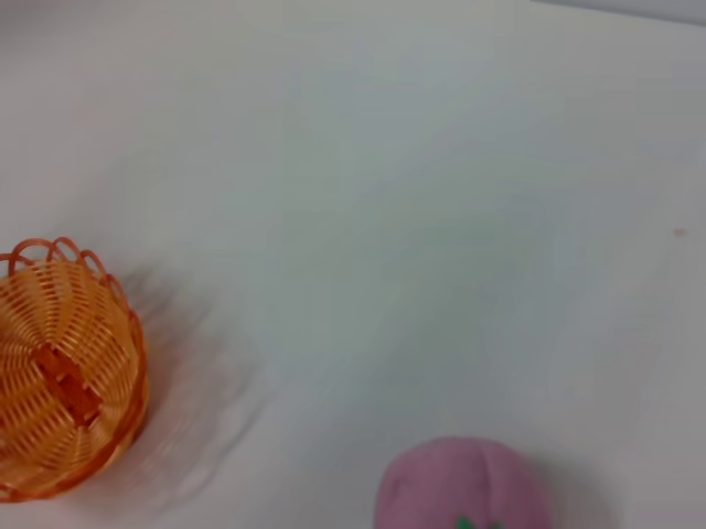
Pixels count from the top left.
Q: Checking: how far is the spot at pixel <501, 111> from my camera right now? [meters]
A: The depth is 0.417 meters.
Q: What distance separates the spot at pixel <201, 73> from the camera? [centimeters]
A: Around 56.2 centimeters.
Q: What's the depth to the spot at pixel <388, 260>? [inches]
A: 14.9 inches or so.
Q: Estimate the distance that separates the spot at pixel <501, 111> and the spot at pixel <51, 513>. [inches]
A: Approximately 13.5 inches.
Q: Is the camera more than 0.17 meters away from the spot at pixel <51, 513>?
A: Yep.
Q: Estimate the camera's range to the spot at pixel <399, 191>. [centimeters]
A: Roughly 40.7 centimeters.
